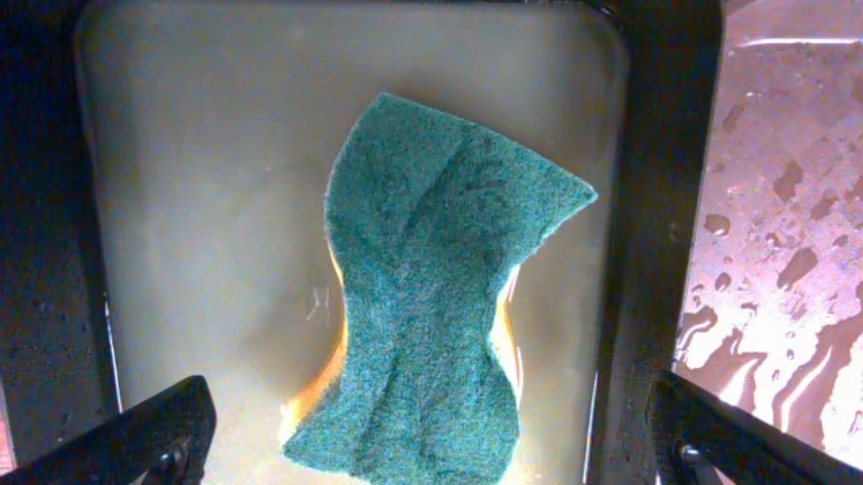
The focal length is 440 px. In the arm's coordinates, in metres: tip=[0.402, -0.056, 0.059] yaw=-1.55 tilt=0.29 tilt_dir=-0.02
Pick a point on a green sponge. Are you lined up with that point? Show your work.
Green sponge: at (434, 275)
Where the gripper would land: (428, 338)
Error right in the picture ~ 0.001 m
Error up in the picture ~ 0.019 m
Picture right, in the arm's axes = (cos(yaw), sin(yaw)) = (cos(-1.55), sin(-1.55)) = (0.021, -1.000)
Picture up, in the arm's axes = (-sin(yaw), cos(yaw)) = (1.000, 0.021)
Move = error right * picture right + error up * picture up = 0.001 * (0.021, -1.000) + 0.019 * (1.000, 0.021) = (0.019, -0.001) m
Target = tip + move = (0.402, -0.056) + (0.019, -0.001) = (0.421, -0.057) m
Length of the move = sqrt(0.019**2 + (-0.001)**2) = 0.019 m
Lined up (within 0.02 m)? 0.019 < 0.02, so yes
